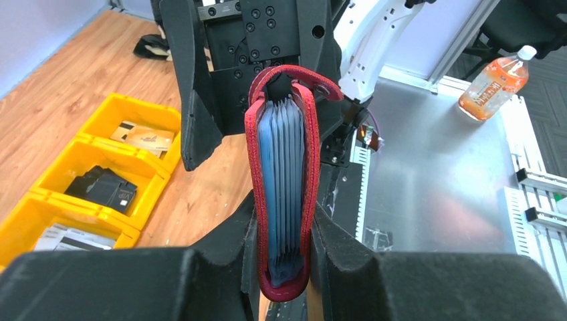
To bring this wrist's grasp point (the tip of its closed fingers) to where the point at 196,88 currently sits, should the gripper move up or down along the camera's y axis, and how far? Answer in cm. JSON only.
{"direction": "up", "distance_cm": 6.4}

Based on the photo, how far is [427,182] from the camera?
67.3 cm

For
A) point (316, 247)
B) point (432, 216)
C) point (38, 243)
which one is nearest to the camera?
point (316, 247)

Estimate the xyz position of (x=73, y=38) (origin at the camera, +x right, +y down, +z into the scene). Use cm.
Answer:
(-58.3, -33.9, 77.2)

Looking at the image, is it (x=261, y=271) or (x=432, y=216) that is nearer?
(x=261, y=271)

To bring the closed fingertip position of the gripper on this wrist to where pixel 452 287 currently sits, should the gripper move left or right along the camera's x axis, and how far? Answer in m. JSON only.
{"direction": "right", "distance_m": 0.019}

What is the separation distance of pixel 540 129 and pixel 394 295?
109.98 inches

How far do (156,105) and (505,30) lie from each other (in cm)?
227.7

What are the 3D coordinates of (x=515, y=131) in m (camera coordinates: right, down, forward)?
(0.640, -0.091, 0.806)

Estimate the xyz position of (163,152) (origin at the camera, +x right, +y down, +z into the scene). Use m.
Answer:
(-0.266, -0.024, 0.613)

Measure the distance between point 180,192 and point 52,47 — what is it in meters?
0.558

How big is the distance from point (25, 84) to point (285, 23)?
0.784 metres

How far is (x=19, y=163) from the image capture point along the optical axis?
22.38 inches

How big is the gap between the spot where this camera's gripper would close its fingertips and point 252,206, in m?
0.030

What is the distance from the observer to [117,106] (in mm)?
605

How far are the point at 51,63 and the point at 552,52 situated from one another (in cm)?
375.9

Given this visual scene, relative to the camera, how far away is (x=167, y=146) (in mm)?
616

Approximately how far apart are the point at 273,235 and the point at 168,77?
0.749 meters

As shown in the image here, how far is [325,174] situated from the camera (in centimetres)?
64.5

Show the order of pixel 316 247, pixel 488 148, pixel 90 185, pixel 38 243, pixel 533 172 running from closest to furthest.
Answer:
pixel 316 247
pixel 38 243
pixel 90 185
pixel 533 172
pixel 488 148

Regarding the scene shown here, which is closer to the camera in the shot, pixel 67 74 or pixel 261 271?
pixel 261 271

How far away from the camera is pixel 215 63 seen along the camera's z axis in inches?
8.74

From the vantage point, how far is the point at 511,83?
68.8 cm

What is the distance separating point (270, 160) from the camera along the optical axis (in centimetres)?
9.6

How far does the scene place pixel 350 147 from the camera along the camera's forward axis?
0.696 meters

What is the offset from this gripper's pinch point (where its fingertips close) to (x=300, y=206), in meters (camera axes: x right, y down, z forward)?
(0.005, -0.003, -0.047)

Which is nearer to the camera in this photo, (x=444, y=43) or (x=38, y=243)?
(x=38, y=243)
